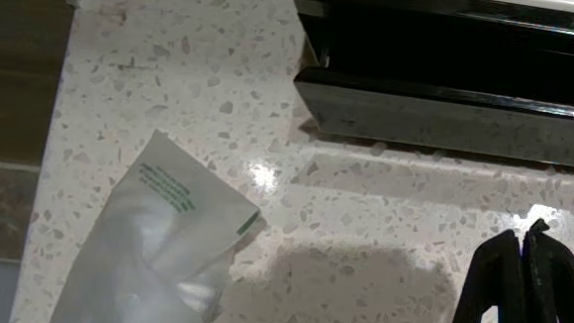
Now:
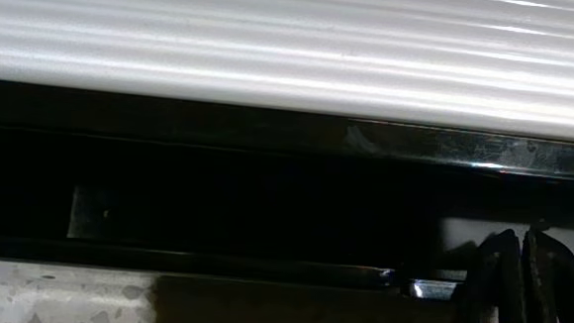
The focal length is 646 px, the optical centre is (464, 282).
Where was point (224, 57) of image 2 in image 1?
out of view
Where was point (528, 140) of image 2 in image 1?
out of view
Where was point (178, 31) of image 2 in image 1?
out of view
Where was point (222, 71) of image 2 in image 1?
out of view
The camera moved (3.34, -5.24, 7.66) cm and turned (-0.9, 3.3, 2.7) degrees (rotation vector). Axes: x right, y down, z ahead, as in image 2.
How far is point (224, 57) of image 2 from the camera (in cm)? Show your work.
In image 1: out of view, so can't triangulate
Estimated depth ≈ 10.0 cm
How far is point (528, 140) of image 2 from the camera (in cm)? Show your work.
In image 1: out of view, so can't triangulate
Estimated depth ≈ 10.3 cm
